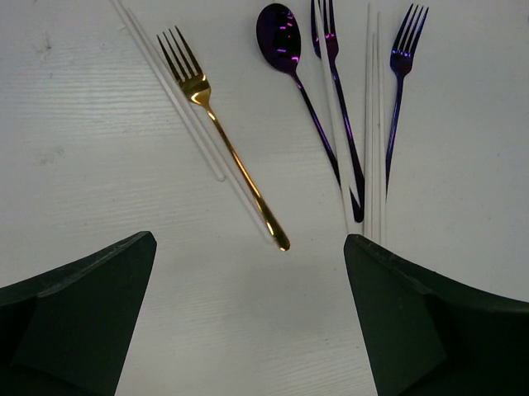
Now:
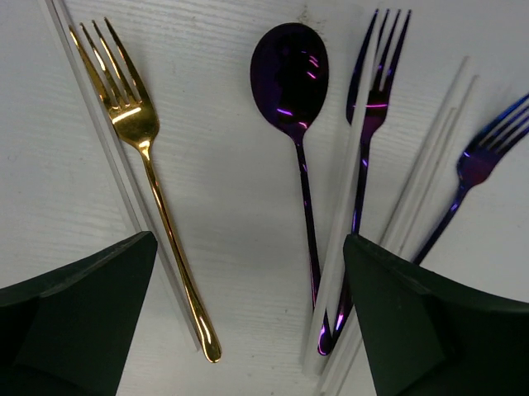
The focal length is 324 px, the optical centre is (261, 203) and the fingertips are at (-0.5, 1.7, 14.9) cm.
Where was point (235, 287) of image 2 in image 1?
[285, 186]
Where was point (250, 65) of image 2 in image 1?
[256, 33]
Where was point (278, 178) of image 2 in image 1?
[290, 102]
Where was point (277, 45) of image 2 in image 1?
[268, 16]
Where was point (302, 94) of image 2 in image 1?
[289, 39]
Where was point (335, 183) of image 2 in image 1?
[324, 96]
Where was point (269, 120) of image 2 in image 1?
[274, 65]
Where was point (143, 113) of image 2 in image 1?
[199, 80]
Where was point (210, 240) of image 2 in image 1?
[262, 156]
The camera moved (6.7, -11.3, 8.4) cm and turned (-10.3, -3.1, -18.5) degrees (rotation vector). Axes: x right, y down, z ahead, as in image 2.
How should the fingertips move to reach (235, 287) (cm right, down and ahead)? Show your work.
In image 1: (285, 186)
Lens distortion: small
Corrected for the turn = (285, 186) rotated by (10.3, 3.1, 18.5) degrees = (317, 139)
Disparity in y = 139 - 287 = -148 px
Pixels from centre = 139 - 203 = -64 px
Depth = (focal length * move down - pixels from centre * move ahead) / disparity = (324 * (-11.3) - (-64) * 8.4) / (-148) = (-3661.2 - (-537.6)) / (-148) = -3123.6 / (-148) = 21.1 cm
Right of the camera = (x - centre x) * depth / focal length = (235 - 261) * 21.1 / 324 = -1.7 cm
Down from the camera = (y - centre y) * depth / focal length = (287 - 203) * 21.1 / 324 = 5.5 cm
Offset = (right, down, depth) - fingertips = (-1.7, 5.5, 21.1) - (-0.5, 1.7, 14.9) = (-1.2, 3.8, 6.2) cm
Between the fingers? no
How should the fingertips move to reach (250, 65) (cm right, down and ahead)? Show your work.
In image 1: (256, 33)
Lens distortion: small
Corrected for the turn = (256, 33) rotated by (10.3, 3.1, 18.5) degrees = (345, -39)
Disparity in y = -39 - 65 = -104 px
Pixels from centre = -39 - 203 = -242 px
Depth = (focal length * move down - pixels from centre * move ahead) / disparity = (324 * (-11.3) - (-242) * 8.4) / (-104) = (-3661.2 - (-2032.8)) / (-104) = -1628.4 / (-104) = 15.7 cm
Right of the camera = (x - centre x) * depth / focal length = (250 - 261) * 15.7 / 324 = -0.5 cm
Down from the camera = (y - centre y) * depth / focal length = (65 - 203) * 15.7 / 324 = -6.7 cm
Offset = (right, down, depth) - fingertips = (-0.5, -6.7, 15.7) - (-0.5, 1.7, 14.9) = (0.0, -8.4, 0.8) cm
Between the fingers? no
